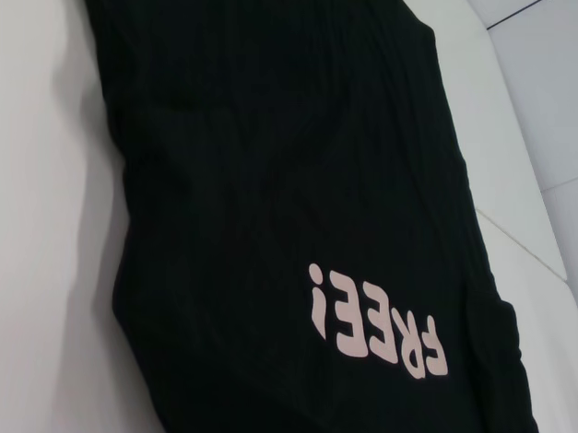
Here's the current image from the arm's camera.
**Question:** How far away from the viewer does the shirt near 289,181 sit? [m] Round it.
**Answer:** ~0.36 m.

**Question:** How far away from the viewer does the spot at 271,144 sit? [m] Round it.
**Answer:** ~0.35 m.

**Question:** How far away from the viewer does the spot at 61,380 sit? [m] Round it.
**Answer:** ~0.20 m.

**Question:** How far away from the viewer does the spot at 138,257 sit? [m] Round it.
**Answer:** ~0.23 m.

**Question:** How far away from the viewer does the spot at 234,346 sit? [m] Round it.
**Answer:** ~0.26 m.

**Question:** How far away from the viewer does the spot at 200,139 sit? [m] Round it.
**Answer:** ~0.28 m.

